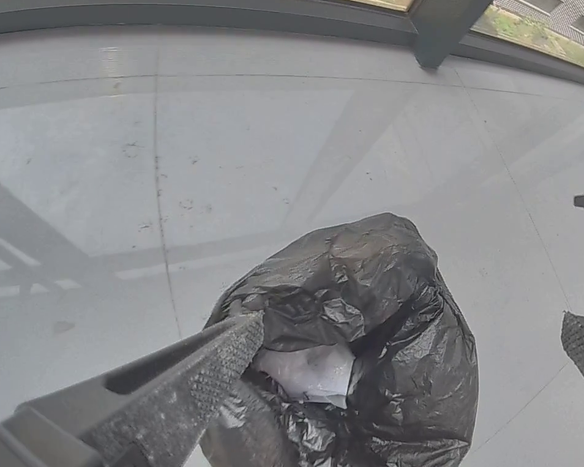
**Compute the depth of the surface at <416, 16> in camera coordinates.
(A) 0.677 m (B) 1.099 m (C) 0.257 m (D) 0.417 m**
A

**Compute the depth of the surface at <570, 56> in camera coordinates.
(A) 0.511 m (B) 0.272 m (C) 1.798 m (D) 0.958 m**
D

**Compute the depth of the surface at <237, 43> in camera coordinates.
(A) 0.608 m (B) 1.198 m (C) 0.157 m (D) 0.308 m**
A

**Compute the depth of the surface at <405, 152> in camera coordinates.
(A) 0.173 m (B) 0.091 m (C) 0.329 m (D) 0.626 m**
D

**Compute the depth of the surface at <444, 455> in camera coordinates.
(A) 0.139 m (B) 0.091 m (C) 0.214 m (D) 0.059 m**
C

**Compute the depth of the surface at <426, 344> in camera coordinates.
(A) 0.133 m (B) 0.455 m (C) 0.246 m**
C

